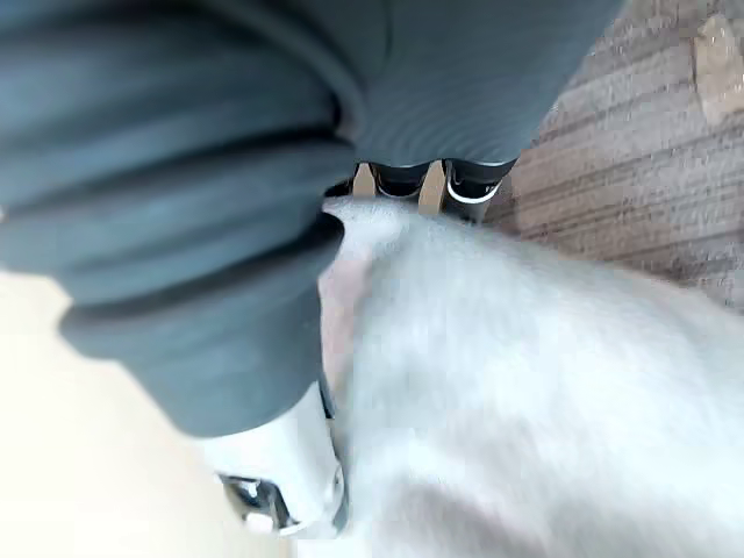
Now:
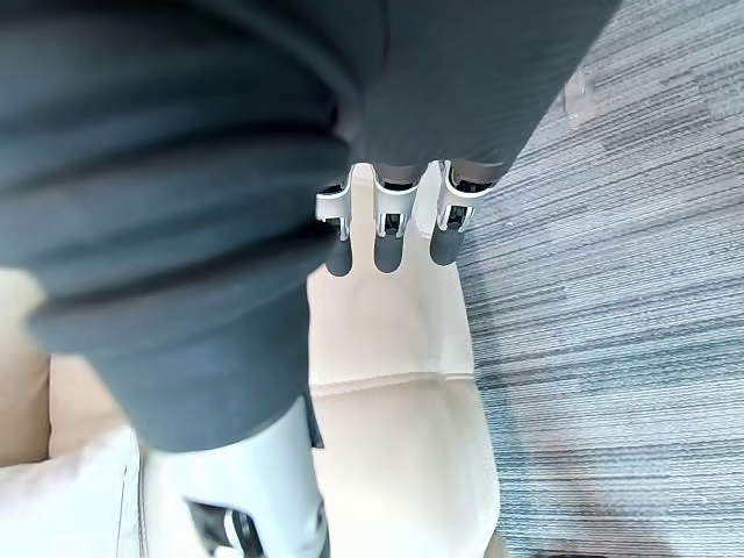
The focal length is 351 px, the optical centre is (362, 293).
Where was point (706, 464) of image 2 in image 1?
out of view
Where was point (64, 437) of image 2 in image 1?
out of view
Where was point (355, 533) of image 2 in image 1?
out of view
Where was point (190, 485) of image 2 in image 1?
on the gripper
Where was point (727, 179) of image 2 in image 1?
out of view
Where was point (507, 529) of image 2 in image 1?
out of view
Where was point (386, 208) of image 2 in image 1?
moved
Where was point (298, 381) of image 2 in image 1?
on the gripper
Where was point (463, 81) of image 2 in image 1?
on the gripper
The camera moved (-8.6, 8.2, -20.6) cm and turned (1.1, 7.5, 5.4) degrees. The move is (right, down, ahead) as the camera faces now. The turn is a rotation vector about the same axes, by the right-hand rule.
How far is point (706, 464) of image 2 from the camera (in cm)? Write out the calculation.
Match in image 1: out of view, so can't triangulate
Depth ≈ 43.2 cm
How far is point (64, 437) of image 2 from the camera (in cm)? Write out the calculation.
Match in image 1: out of view, so can't triangulate
Depth ≈ 48.7 cm
